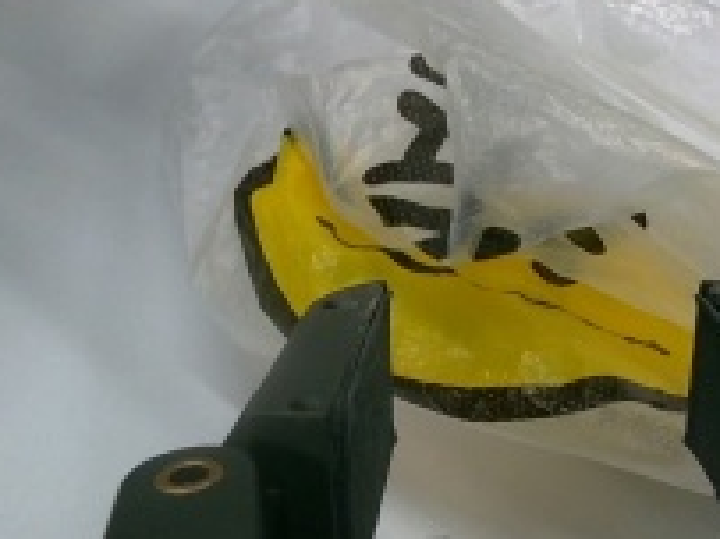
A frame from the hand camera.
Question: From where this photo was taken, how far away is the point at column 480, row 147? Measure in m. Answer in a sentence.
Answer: In camera coordinates, the point at column 480, row 147 has a depth of 0.12 m.

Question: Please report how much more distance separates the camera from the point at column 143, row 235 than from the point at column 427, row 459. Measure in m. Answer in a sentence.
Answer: The front-to-back separation from the point at column 427, row 459 back to the point at column 143, row 235 is 0.06 m.

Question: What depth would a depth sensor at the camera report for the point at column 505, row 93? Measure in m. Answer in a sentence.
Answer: Relative to the camera, the point at column 505, row 93 sits at a depth of 0.11 m.

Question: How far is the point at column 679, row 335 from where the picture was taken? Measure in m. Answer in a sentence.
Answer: The z-distance from the camera to the point at column 679, row 335 is 0.13 m.

